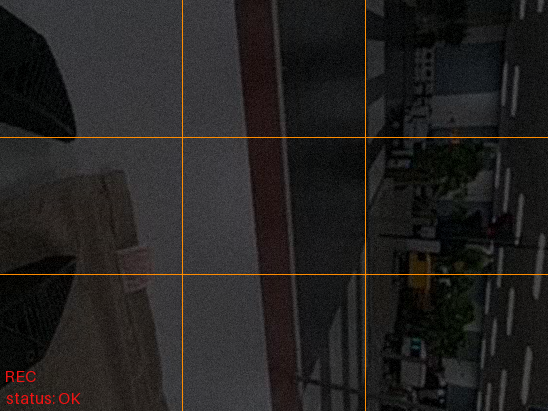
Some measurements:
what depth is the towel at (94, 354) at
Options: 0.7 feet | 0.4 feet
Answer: 0.7 feet
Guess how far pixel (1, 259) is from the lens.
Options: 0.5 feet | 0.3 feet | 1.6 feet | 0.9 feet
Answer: 0.5 feet
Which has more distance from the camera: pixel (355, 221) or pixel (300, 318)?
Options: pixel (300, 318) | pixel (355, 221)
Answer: pixel (355, 221)
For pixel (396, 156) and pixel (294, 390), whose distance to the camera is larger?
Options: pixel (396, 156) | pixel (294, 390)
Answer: pixel (396, 156)
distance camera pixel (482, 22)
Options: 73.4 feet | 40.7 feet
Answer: 40.7 feet
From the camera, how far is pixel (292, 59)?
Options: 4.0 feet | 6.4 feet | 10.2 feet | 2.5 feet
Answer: 10.2 feet
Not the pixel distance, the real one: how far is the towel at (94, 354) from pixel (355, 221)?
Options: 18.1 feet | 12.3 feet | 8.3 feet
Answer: 18.1 feet
